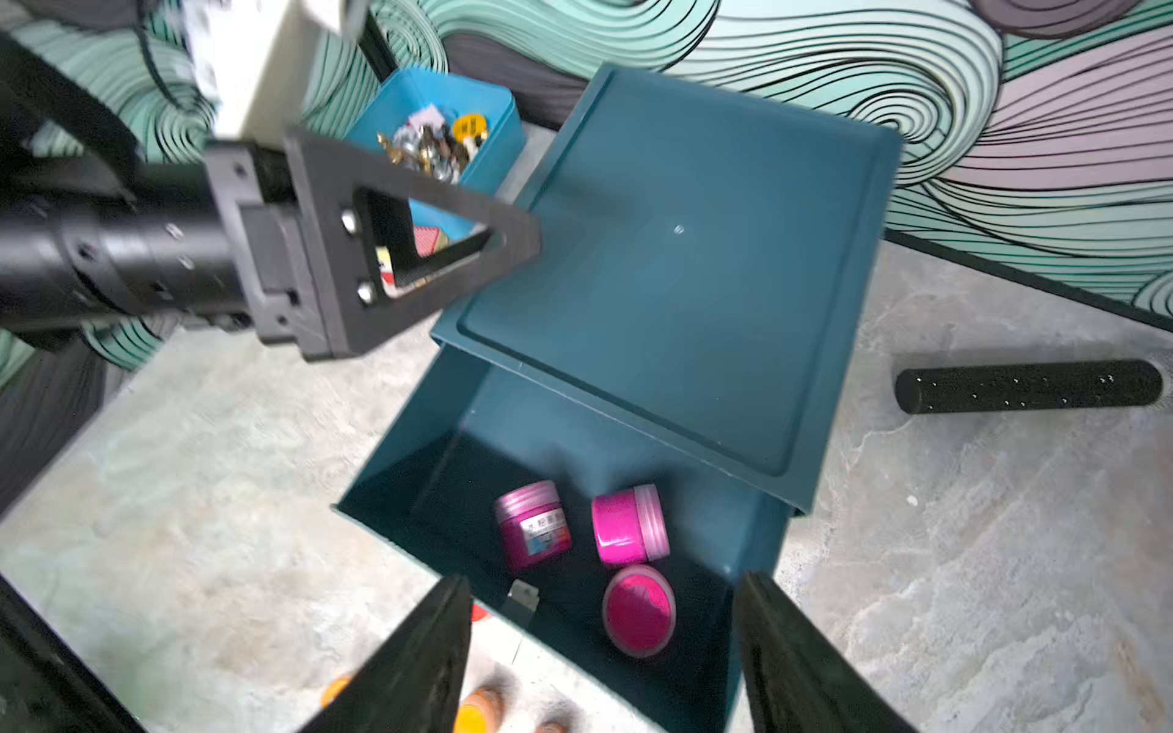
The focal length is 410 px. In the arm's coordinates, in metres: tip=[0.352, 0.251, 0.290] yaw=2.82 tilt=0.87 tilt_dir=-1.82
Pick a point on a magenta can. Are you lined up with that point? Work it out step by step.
Magenta can: pixel (625, 515)
Spot straight below the gripper: (615, 573)
Offset right in the image ≈ 0.004 m
Offset up in the image ≈ 0.025 m
Image right, in the arm's axes = (cos(yaw), sin(yaw)) = (cos(2.82), sin(2.82)) = (-0.949, 0.316)
Image up, in the arm's axes = (-sin(yaw), cos(yaw)) = (-0.316, -0.949)
Move = offset right * image right + offset up * image up = 0.004 * (-0.949, 0.316) + 0.025 * (-0.316, -0.949) = (-0.012, -0.022) m
Target = tip + move = (0.352, 0.251) + (-0.012, -0.022) = (0.340, 0.229) m
Distance to move = sqrt((-0.012)^2 + (-0.022)^2) = 0.025 m
Lined up (within 0.02 m)? 0.025 >= 0.02, so no
